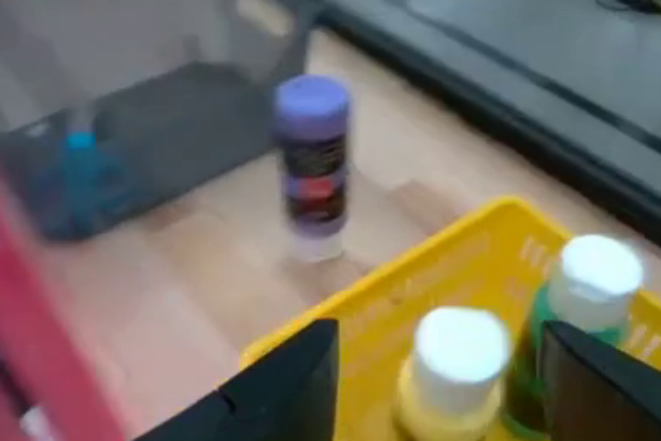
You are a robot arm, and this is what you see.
### To slide the white cap near (463, 347) toward the centre of the photo, which side of it should you push on, right or left?
A) right
B) left
A

### Someone told to hand over the left one of the white cap near (463, 347) and the green bottle near (591, 288), as seen in this photo, gives the white cap near (463, 347). Was that wrong?
A) yes
B) no
B

